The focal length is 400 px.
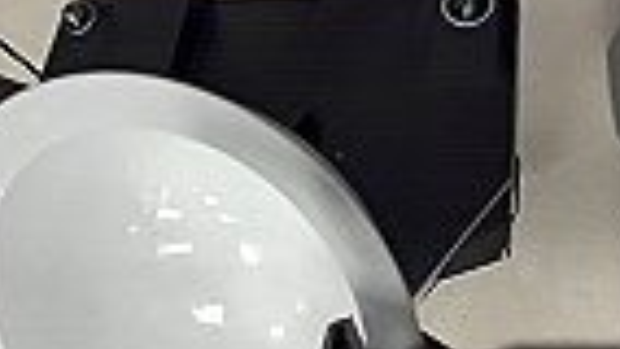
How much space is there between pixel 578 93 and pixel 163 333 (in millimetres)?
723

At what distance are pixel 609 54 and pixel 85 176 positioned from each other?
2.538 ft

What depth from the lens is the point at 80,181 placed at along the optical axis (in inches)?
6.38

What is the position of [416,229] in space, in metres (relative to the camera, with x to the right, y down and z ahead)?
(0.102, 0.052, 0.378)

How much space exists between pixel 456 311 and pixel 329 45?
483mm

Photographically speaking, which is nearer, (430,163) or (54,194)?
(54,194)

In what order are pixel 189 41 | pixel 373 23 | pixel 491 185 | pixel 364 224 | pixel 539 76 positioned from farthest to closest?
pixel 539 76
pixel 189 41
pixel 373 23
pixel 491 185
pixel 364 224

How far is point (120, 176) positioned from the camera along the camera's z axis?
163mm

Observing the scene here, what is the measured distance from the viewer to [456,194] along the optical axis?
38.0 cm

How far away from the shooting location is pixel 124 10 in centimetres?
57.9

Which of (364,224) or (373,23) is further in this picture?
(373,23)

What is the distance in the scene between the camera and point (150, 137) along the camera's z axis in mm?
156

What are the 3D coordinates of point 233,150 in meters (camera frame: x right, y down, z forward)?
(-0.029, -0.009, 0.151)

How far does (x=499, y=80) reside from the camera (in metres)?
0.398

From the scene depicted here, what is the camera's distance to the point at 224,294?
167 mm

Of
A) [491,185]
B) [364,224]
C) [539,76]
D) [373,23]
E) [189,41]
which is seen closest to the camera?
[364,224]

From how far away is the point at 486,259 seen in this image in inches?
17.52

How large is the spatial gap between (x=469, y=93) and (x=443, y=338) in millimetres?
446

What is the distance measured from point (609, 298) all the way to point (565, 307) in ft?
0.213

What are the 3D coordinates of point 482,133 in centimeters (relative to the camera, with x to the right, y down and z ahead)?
(17.1, -4.1, 39.0)

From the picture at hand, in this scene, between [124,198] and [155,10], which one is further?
[155,10]

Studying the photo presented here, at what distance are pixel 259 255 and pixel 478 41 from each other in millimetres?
362

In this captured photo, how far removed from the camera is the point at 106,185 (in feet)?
0.537
